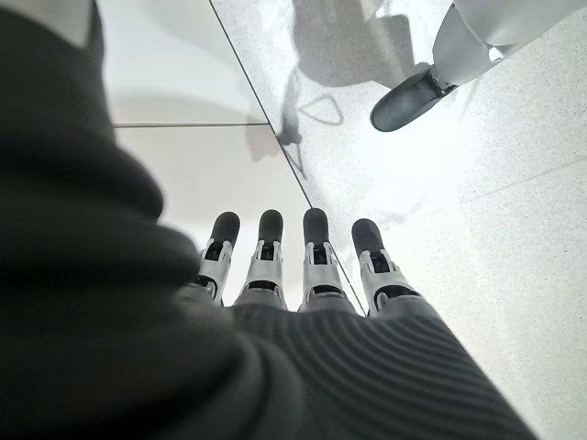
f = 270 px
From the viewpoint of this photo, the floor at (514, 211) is four hundred eighty-nine millimetres away.
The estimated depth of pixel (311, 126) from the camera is five hundred thirty-one millimetres.
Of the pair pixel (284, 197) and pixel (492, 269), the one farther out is pixel (492, 269).
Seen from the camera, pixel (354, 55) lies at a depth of four hundred seventy-six millimetres.
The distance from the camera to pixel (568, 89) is four hundred fifteen millimetres.
